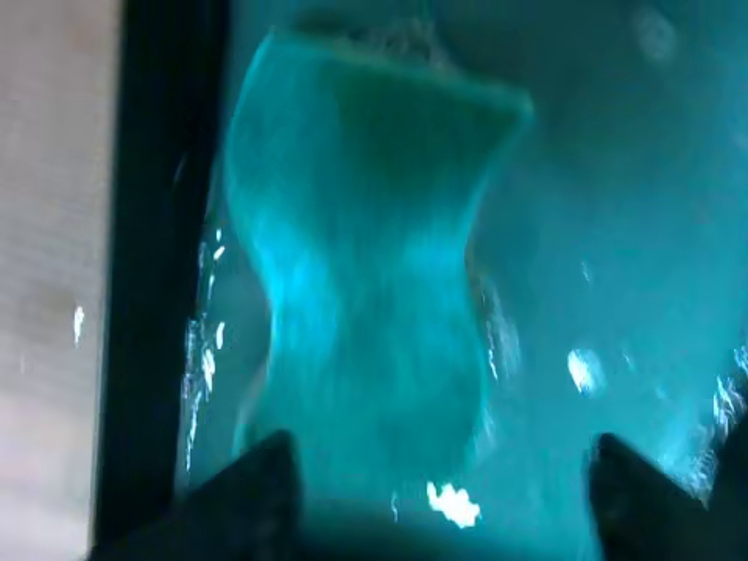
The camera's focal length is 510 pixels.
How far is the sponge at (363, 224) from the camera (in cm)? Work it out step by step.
Actual size ≈ 11.7 cm
Edge pixels: (323, 497), (389, 56)
Size in pixels = √((389 − 323)² + (497 − 56)²) = 446 px
Depth = focal length × actual size ÷ size in pixels = 510 × 11.7 ÷ 446 = 13.4 cm
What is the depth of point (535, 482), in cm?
17.4
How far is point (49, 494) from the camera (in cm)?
18.1
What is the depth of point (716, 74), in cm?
13.6
